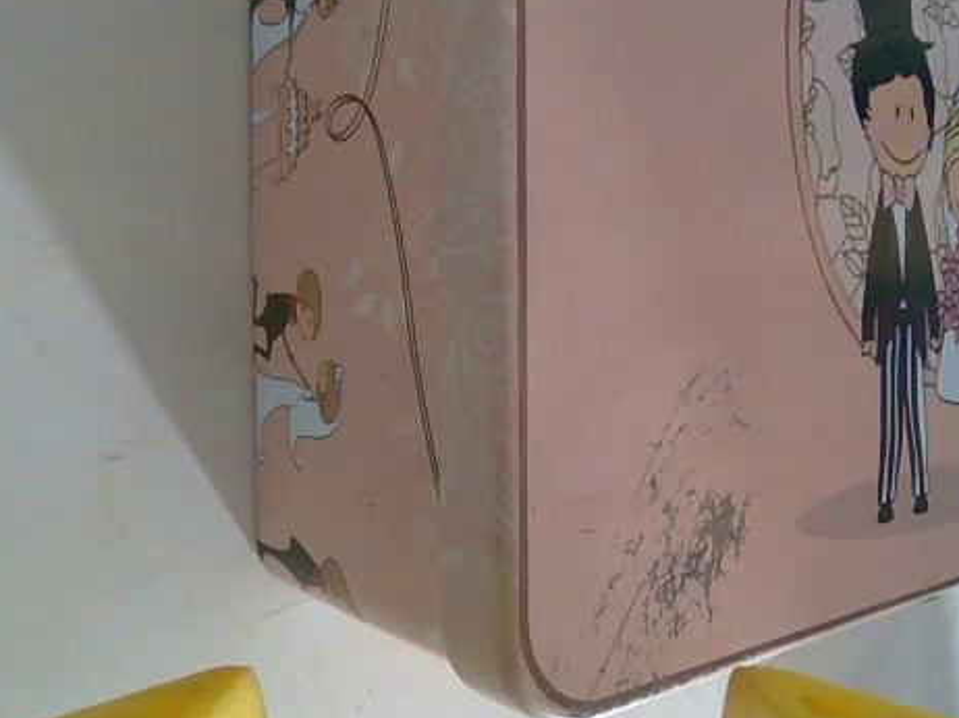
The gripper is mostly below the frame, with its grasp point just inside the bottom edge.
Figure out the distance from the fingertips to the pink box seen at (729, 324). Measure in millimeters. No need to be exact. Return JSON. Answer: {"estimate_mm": 66}
